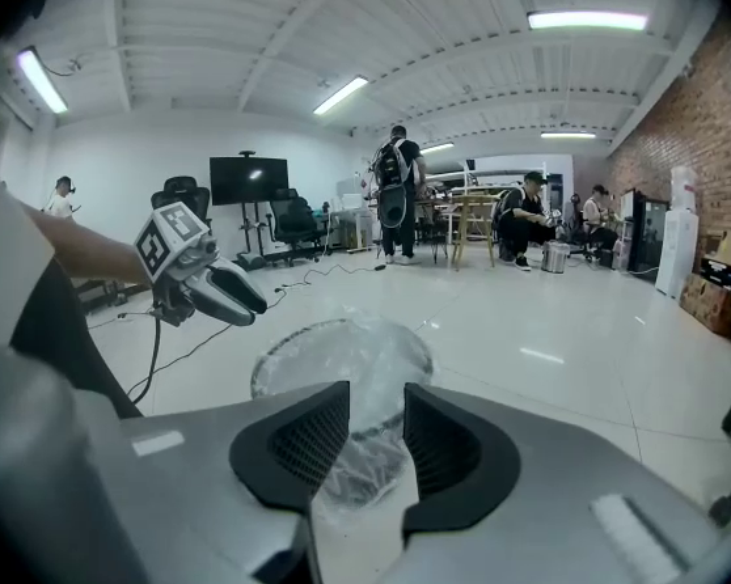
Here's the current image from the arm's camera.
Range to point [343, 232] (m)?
4.16 m.
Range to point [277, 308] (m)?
1.19 m.
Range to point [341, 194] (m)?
4.06 m.
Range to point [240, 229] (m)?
2.74 m.
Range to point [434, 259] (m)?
2.41 m.
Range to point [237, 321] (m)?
0.23 m.
